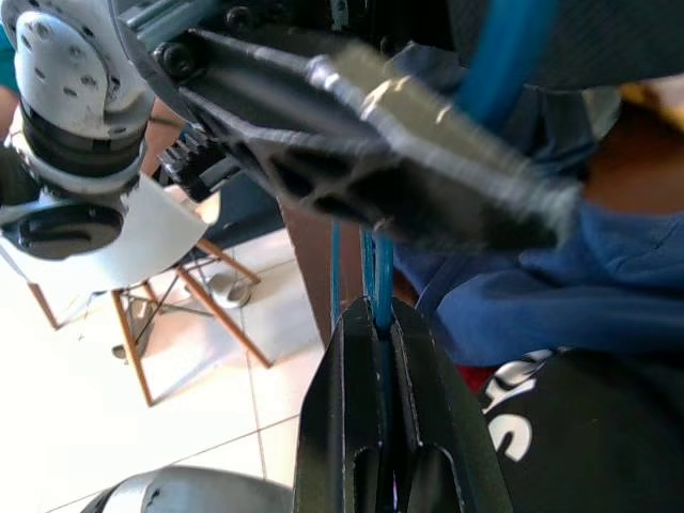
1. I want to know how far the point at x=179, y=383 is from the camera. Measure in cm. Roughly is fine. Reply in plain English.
The point at x=179, y=383 appears at a camera distance of 117cm.
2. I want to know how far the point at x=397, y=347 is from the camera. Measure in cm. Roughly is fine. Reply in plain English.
The point at x=397, y=347 appears at a camera distance of 8cm.
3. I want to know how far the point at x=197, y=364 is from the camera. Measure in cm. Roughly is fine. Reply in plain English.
The point at x=197, y=364 appears at a camera distance of 120cm.
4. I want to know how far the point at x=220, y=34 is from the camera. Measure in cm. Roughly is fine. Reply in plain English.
The point at x=220, y=34 appears at a camera distance of 8cm.
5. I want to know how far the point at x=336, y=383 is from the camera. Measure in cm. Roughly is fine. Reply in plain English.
The point at x=336, y=383 appears at a camera distance of 7cm.
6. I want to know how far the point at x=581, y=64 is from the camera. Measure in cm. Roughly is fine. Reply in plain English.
The point at x=581, y=64 appears at a camera distance of 7cm.
